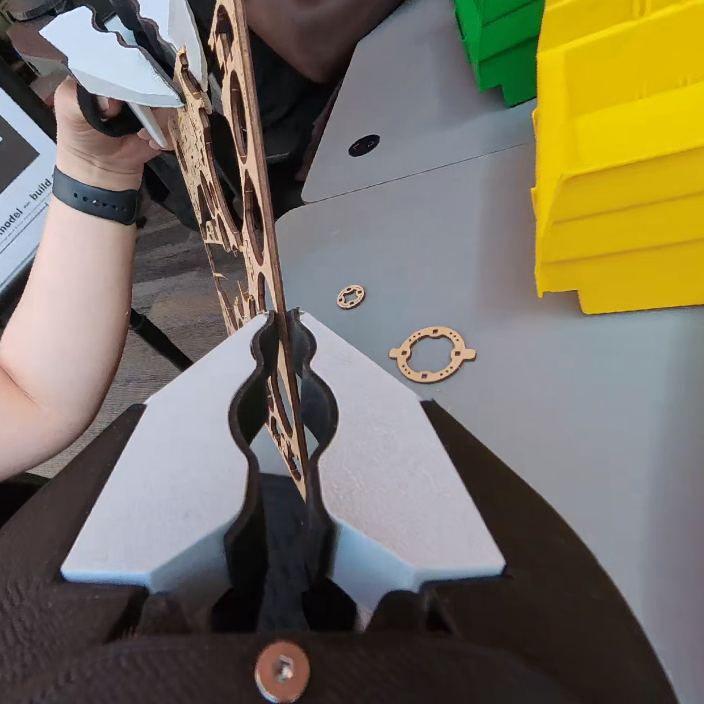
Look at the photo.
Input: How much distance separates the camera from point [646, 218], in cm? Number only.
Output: 20.3
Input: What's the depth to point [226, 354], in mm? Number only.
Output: 107
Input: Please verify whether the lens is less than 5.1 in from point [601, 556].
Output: no
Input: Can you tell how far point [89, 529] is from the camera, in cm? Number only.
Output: 6.5
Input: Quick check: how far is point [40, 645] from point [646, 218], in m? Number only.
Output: 0.234
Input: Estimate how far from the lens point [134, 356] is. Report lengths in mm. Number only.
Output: 1727
